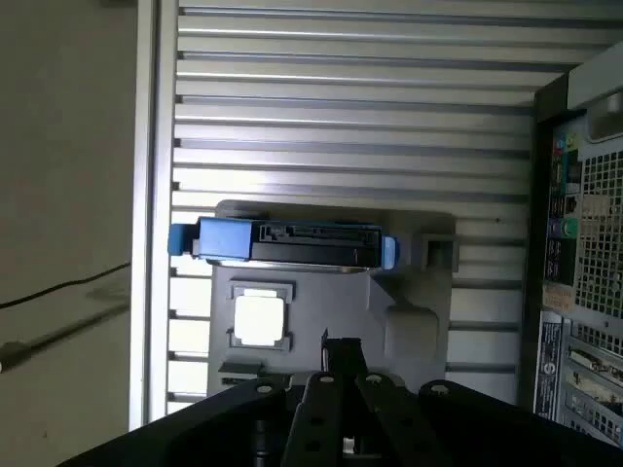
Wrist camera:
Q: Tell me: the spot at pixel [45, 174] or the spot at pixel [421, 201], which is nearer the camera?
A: The spot at pixel [421, 201].
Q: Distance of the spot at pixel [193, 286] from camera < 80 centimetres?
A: Yes.
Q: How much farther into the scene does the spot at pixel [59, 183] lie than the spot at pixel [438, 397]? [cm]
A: Approx. 107.0 centimetres.
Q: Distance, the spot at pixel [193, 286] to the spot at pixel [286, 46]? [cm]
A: Approx. 23.9 centimetres.
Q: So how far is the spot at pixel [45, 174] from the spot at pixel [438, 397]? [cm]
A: Approx. 138.7 centimetres.
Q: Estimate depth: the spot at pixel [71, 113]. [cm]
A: Approx. 118.3 centimetres.
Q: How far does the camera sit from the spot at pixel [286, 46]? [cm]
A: Approx. 35.4 centimetres.
